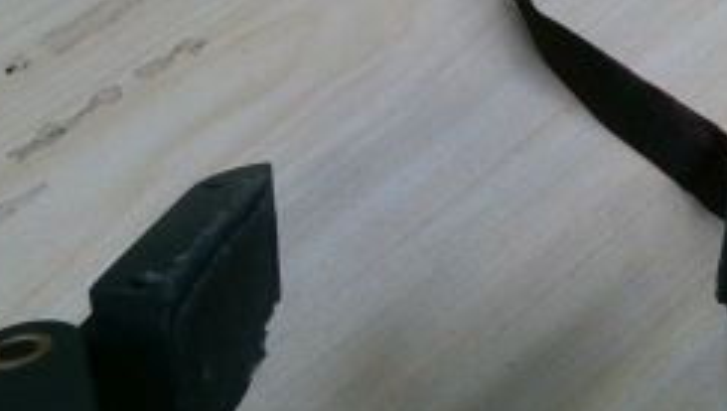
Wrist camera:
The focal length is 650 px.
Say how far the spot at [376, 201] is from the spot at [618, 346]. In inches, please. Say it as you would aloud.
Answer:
Two inches
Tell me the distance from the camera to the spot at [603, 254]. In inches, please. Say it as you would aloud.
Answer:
Five inches
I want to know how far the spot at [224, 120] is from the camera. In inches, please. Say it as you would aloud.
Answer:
Six inches
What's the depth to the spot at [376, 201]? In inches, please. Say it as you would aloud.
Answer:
Six inches
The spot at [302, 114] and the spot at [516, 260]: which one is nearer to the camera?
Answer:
The spot at [516, 260]
